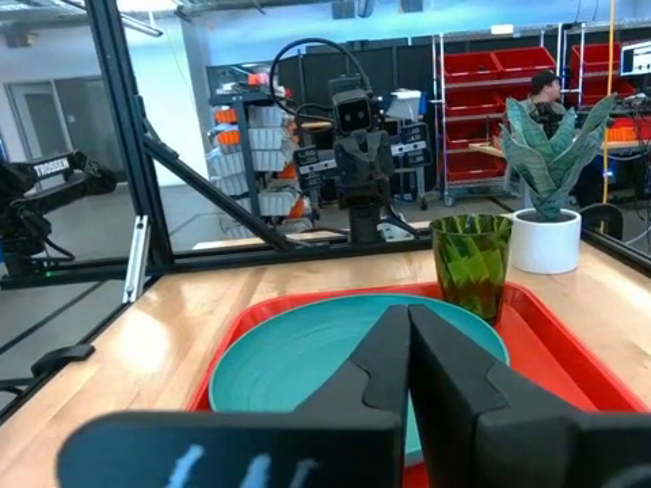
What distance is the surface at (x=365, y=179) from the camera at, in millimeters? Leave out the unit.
563
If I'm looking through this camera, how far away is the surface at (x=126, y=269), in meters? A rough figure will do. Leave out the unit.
0.77
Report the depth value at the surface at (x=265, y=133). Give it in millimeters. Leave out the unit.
2627
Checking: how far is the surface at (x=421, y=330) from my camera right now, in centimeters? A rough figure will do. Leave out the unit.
9
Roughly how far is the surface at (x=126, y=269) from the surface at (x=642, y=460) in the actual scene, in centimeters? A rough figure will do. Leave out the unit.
82
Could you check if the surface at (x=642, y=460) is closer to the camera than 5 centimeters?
yes
